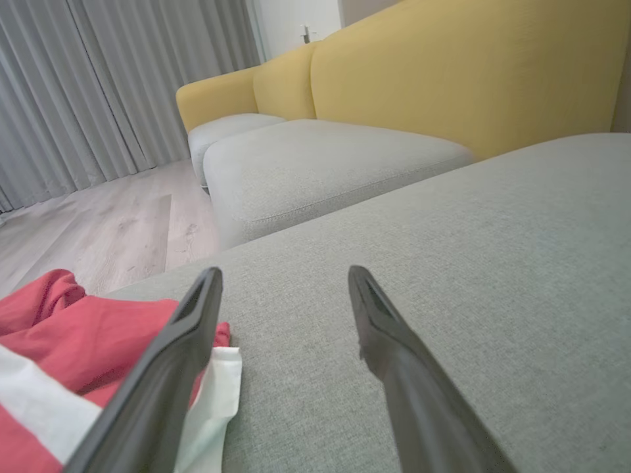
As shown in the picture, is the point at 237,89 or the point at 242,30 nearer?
the point at 237,89

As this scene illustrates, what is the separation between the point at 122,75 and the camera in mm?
2904

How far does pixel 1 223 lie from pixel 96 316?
333.6 centimetres

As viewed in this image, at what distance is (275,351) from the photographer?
0.221m

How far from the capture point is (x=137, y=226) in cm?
168.1

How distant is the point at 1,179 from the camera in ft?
9.039

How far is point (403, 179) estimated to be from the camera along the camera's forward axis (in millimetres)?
650

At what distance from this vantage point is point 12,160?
9.009 ft

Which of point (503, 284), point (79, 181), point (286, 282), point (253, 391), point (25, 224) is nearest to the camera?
point (253, 391)

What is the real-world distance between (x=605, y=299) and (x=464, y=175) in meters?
0.290

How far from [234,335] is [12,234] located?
2773mm

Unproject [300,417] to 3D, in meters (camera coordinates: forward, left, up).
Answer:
(0.177, 0.008, -0.103)

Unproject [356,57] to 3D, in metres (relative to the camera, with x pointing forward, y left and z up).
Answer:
(1.136, -0.139, 0.614)

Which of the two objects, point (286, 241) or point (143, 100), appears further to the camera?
point (143, 100)

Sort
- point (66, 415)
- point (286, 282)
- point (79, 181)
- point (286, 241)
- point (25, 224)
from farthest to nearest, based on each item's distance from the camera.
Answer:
point (79, 181), point (25, 224), point (286, 241), point (286, 282), point (66, 415)

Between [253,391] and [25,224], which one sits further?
[25,224]

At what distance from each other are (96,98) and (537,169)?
3.615 m

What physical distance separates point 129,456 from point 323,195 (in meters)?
0.580

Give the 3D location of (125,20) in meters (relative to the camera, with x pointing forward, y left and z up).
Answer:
(2.771, 1.718, 1.974)

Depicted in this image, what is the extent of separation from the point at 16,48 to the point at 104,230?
2.255 metres

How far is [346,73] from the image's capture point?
1.231 metres

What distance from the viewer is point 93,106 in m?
2.882

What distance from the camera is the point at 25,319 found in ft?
0.549
